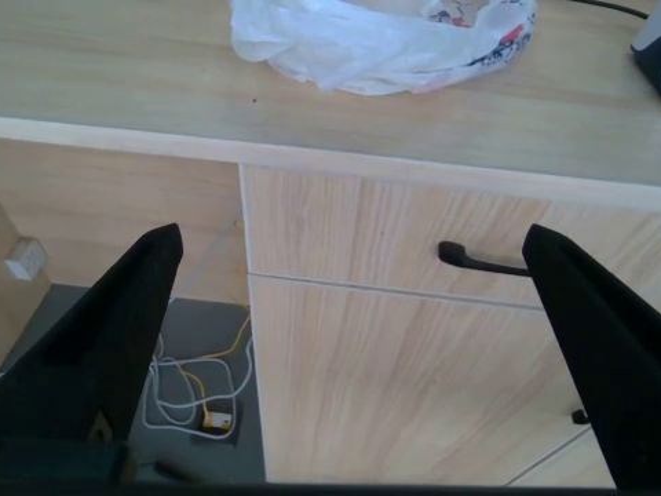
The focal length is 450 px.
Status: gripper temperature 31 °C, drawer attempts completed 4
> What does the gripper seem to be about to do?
Pull a drawer open
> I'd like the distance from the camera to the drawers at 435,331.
roughly 48.4 cm
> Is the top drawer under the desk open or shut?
Shut
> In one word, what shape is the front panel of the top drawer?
Rectangular
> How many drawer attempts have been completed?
4 drawer attempts have been completed.
